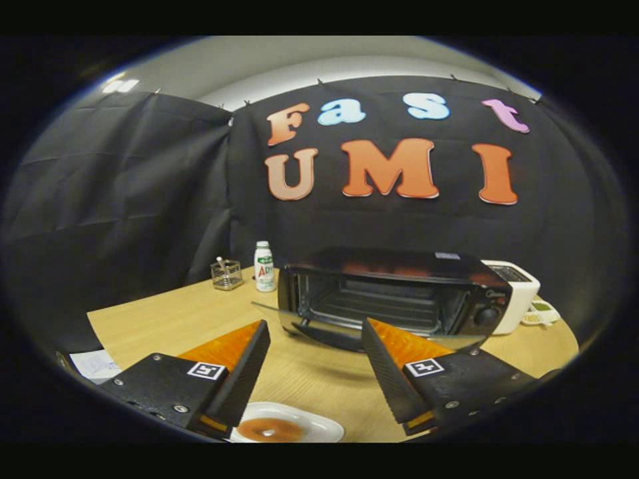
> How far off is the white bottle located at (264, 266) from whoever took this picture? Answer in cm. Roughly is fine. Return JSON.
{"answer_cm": 73}
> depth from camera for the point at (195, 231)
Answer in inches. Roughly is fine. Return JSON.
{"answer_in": 44}
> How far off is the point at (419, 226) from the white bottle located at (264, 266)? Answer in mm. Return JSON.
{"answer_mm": 581}
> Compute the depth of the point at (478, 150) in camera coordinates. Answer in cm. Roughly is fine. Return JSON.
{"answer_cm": 57}
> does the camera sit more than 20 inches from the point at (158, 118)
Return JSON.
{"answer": true}
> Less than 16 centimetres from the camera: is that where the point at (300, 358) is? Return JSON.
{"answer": false}
